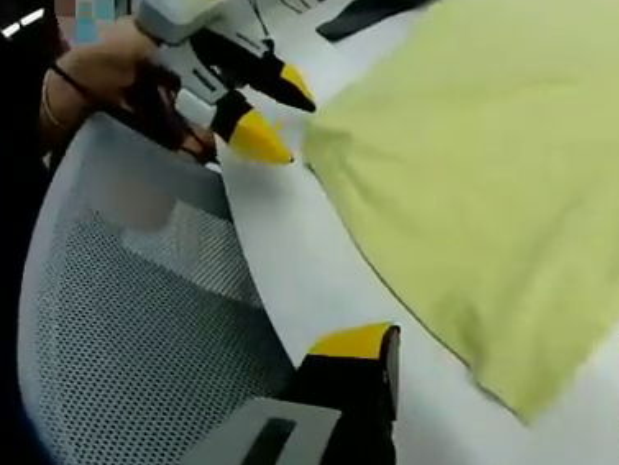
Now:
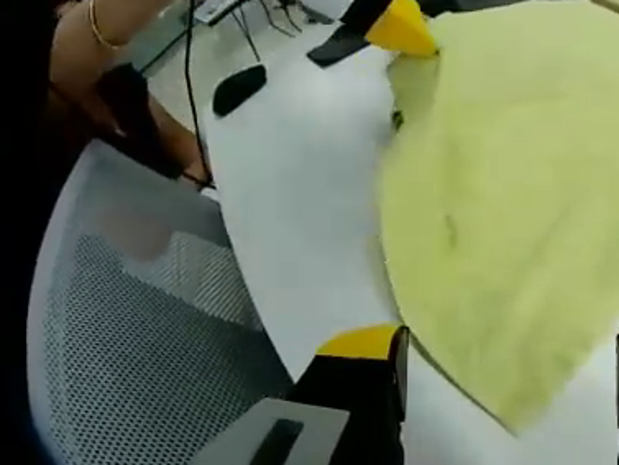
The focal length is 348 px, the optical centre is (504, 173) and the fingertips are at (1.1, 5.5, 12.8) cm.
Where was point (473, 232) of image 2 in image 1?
[481, 216]
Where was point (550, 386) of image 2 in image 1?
[558, 376]
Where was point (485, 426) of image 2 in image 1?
[487, 415]
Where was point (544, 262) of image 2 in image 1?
[553, 248]
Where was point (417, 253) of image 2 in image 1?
[423, 234]
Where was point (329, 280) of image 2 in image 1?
[330, 259]
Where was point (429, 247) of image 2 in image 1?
[434, 229]
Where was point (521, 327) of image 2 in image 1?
[529, 314]
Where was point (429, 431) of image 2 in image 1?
[428, 420]
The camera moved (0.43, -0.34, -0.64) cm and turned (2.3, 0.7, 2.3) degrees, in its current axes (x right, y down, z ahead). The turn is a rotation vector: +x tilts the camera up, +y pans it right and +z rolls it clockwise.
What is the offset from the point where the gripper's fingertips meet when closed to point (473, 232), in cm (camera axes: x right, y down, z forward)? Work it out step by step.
In image 1: (481, 216)
Lens distortion: small
Without the rotation = (481, 216) rotated by (-2.3, -0.7, -2.3) degrees = (479, 231)
Shift in x = 479 - 473 = 6 px, too small to triangulate
Depth by eye: about 20.5 cm
Right of the camera = (x - centre x) * depth / focal length = (473 - 504) * 20.5 / 348 = -1.8 cm
Down from the camera = (y - centre y) * depth / focal length = (232 - 173) * 20.5 / 348 = 3.5 cm
From the fingertips = (right, down, depth) - fingertips = (-1.8, 3.5, 20.5) - (1.1, 5.5, 12.8) = (-2.9, -2.0, 7.7) cm
Between the fingers? no
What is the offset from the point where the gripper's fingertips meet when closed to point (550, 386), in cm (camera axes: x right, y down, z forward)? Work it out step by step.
In image 1: (558, 376)
Lens distortion: too large to triangulate
Depth by eye: about 14.2 cm
Right of the camera: about 2.2 cm
Down from the camera: about 10.1 cm
From the fingertips = (right, down, depth) - fingertips = (2.2, 10.1, 14.2) - (1.1, 5.5, 12.8) = (1.1, 4.6, 1.4) cm
Between the fingers? no
